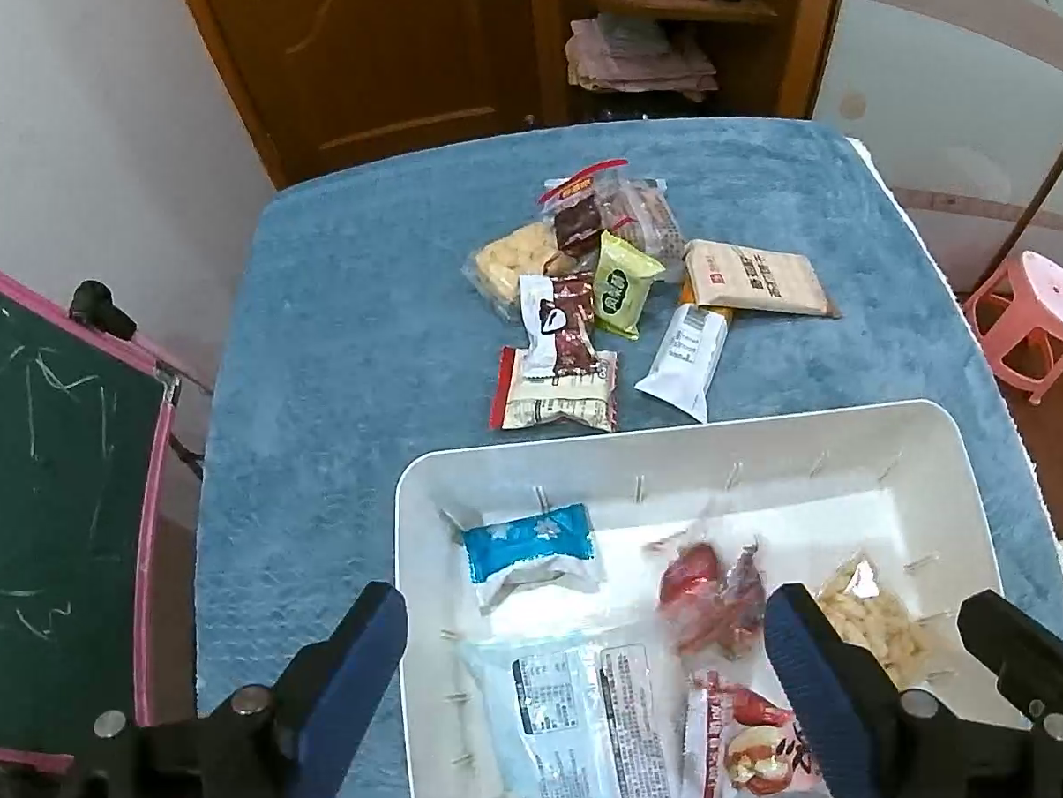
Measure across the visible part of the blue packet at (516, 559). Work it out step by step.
True size ~ 7.6 cm
Edges: (469, 570), (594, 543)
Size in pixels = sqrt((594 - 469)**2 + (570 - 543)**2) = 128 px
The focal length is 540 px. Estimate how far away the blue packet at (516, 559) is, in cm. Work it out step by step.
Distance from the camera = focal length * true size / size in pixels = 540 * 7.6 / 128 = 32.1 cm
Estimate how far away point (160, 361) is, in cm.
54.0
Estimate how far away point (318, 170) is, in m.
1.33
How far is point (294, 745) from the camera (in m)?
0.07
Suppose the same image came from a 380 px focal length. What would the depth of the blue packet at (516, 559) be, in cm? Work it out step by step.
Distance from the camera = focal length * true size / size in pixels = 380 * 7.6 / 128 = 22.6 cm
